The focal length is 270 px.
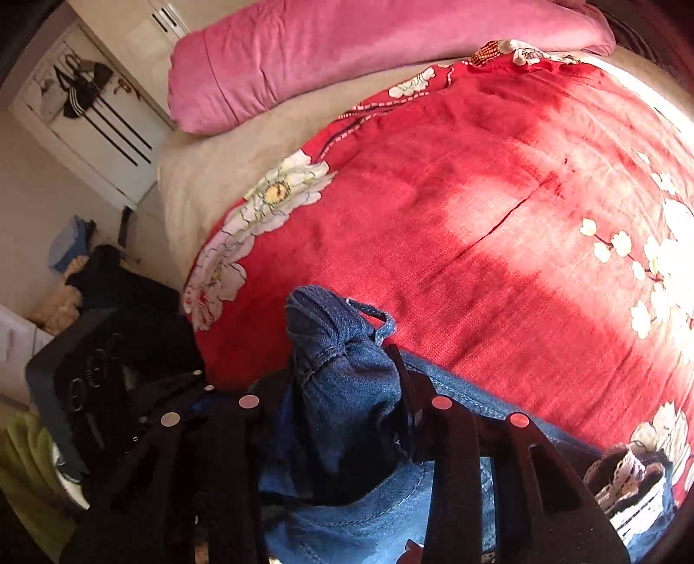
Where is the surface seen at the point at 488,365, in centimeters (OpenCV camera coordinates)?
(7.8, 4.6, 12.8)

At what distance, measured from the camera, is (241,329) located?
202 mm

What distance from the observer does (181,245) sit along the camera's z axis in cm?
31.7

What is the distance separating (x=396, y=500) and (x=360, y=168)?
247 mm

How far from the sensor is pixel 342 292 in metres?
0.18

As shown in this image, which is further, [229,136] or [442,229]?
[229,136]

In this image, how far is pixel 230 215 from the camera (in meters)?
0.27

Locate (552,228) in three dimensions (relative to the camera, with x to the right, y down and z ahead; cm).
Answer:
(14.2, -3.7, 14.2)

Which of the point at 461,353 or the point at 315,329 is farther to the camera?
the point at 461,353

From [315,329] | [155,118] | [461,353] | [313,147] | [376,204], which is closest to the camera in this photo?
[315,329]

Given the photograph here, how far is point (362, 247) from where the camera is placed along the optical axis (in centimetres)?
19.0

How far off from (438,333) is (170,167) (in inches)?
25.77

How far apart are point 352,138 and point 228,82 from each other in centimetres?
29.9

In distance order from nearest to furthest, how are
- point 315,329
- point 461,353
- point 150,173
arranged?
point 315,329 < point 461,353 < point 150,173

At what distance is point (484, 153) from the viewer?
18.4 cm

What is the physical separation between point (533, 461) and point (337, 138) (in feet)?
1.02

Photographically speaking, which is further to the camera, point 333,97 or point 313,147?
point 333,97

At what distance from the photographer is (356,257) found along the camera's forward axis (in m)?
0.19

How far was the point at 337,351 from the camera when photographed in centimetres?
10.4

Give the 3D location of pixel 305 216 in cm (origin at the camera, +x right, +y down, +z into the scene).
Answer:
(-3.5, -5.5, 22.1)

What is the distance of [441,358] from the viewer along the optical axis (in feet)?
0.46

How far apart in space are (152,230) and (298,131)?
1971 mm

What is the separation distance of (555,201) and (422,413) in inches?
7.13
